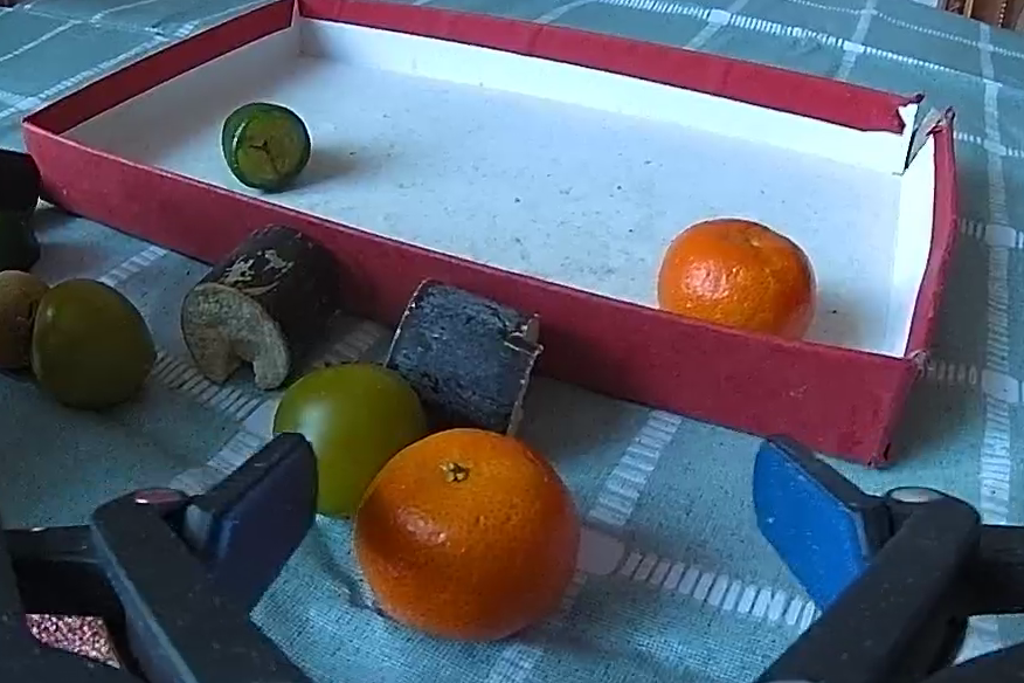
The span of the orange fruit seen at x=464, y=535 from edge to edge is four centimetres.
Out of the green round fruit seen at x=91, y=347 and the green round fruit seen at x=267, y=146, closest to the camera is the green round fruit seen at x=91, y=347.
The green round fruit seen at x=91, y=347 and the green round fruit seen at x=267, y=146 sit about twelve centimetres from each other.
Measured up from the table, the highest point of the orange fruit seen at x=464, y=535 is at four centimetres.
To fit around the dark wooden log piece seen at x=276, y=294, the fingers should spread three centimetres.
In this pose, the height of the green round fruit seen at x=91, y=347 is three centimetres.
